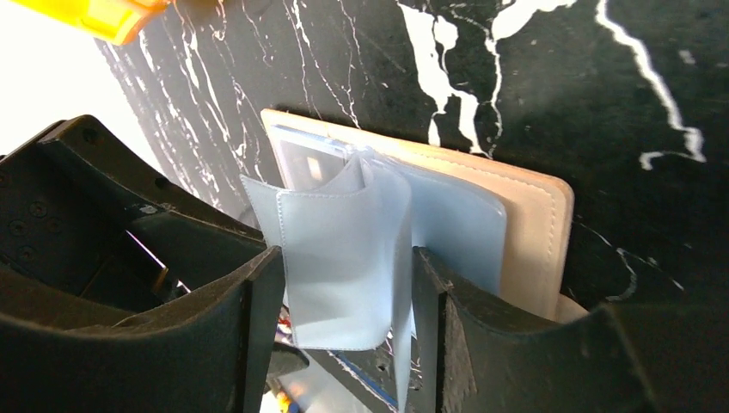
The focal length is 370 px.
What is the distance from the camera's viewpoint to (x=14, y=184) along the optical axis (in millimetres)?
132

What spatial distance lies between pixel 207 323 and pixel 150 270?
12.8cm

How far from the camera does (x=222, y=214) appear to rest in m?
0.169

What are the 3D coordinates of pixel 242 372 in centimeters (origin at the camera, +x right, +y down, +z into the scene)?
(-3.2, 4.2, 9.6)

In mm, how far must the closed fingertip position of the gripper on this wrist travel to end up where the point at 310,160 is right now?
51

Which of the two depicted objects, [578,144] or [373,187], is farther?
[373,187]

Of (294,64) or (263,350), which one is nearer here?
(263,350)

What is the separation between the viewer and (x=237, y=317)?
92 mm

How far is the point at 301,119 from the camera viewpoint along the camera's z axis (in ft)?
0.567

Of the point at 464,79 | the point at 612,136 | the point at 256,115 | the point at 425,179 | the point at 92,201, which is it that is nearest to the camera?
the point at 612,136

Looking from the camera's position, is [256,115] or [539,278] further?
[256,115]

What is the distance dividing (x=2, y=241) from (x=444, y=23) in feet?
0.521

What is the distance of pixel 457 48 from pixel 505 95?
1.8 cm

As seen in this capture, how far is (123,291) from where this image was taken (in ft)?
0.535

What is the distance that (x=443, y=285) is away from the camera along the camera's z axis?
0.100 metres

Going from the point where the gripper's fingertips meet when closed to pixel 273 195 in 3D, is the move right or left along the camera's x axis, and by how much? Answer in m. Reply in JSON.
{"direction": "left", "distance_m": 0.024}

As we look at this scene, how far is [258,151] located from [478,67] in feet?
0.577

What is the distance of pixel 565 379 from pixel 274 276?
0.104 m

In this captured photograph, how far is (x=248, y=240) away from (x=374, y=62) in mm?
93

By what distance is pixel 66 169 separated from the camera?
148 mm

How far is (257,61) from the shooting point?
186mm

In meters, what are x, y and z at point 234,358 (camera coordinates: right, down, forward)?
(-0.032, 0.036, 0.089)

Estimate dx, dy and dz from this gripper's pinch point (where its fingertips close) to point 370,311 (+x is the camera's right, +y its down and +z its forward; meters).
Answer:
(0.010, 0.024, 0.006)

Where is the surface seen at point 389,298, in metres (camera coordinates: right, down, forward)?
(0.010, 0.036, 0.153)

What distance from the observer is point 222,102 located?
25.1cm

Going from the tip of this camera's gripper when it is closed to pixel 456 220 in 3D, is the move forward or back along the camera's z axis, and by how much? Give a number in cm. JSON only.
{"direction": "back", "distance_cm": 2.8}

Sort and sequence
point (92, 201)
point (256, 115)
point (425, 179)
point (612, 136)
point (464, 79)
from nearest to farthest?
point (612, 136) < point (464, 79) < point (425, 179) < point (92, 201) < point (256, 115)
